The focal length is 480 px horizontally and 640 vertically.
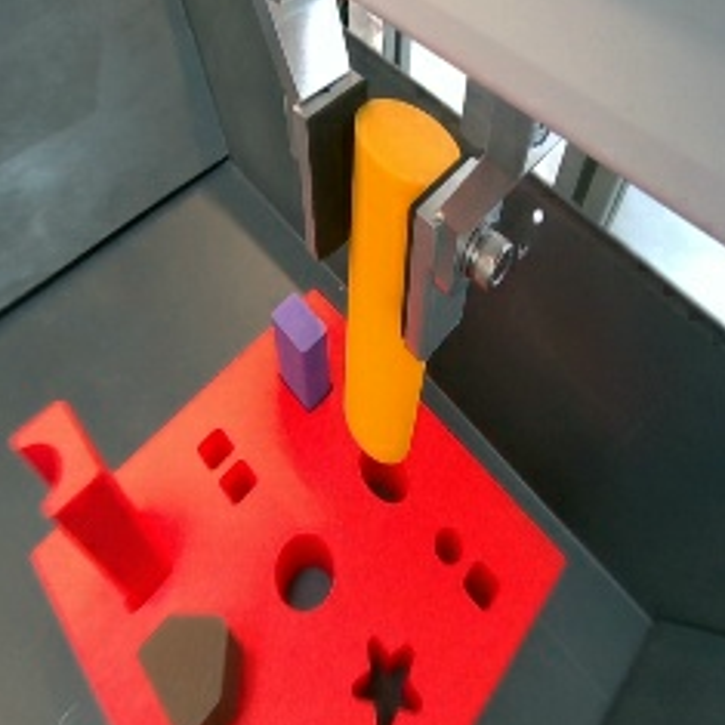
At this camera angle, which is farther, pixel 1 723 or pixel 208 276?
pixel 208 276

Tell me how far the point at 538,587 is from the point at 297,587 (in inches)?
6.10

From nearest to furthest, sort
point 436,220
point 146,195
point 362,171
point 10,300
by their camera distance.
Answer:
point 436,220
point 362,171
point 10,300
point 146,195

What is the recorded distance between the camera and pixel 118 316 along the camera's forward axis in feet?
1.391

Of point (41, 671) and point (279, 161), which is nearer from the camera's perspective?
point (41, 671)

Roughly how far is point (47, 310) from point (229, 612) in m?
0.292

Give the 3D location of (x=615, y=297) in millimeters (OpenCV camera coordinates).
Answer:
(147, -28, 281)

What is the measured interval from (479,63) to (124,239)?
18.29 inches

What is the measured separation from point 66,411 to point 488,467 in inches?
11.16

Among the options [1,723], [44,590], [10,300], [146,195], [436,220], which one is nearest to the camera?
[436,220]

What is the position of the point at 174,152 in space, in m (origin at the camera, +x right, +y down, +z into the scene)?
(-0.191, -0.160, 0.486)

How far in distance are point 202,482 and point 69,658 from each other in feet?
0.399

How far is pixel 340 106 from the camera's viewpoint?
0.133m

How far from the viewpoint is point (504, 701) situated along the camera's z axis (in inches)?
11.85

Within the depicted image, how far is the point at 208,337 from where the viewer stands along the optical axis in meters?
0.416

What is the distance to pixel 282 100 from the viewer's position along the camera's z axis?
0.422m

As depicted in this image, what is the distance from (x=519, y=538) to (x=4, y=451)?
380 millimetres

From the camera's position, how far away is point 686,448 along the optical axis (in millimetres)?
277

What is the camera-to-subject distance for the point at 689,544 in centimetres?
29.3

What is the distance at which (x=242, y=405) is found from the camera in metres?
0.332

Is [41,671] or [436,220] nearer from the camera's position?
[436,220]

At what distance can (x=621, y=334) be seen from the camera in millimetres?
285

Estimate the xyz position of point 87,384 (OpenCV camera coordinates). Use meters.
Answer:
(-0.227, 0.013, 0.392)
